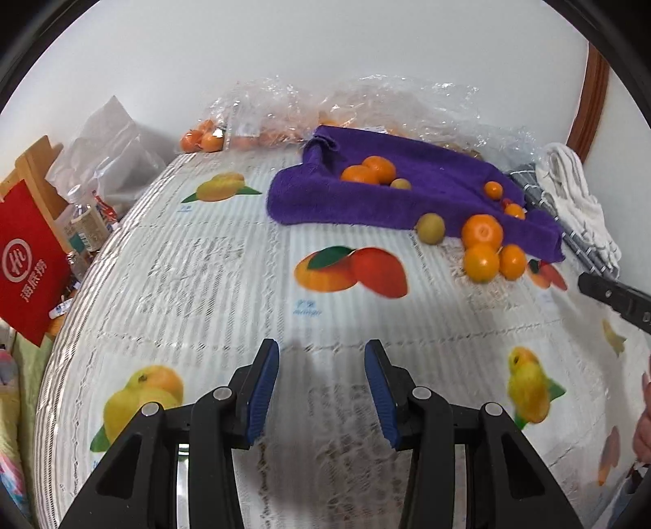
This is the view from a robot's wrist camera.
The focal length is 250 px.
The distance between the camera and the spot at column 460, row 366 comes out to 13.5 cm.
Measured from the camera, the farther of the spot at column 480, row 149 and the spot at column 269, row 288 is the spot at column 480, row 149.
Depth-wise, of the spot at column 535, row 236 and the spot at column 391, row 297, the nearer is the spot at column 391, row 297.
Between the spot at column 309, row 285 and the spot at column 394, row 388, the one lying at greater depth is the spot at column 309, row 285.
The real-world distance between the spot at column 391, row 297 and the spot at column 460, row 366 is approximately 6.8 cm.
The vector from the spot at column 309, row 285 to the spot at column 535, row 236 has a length of 27.5 cm.
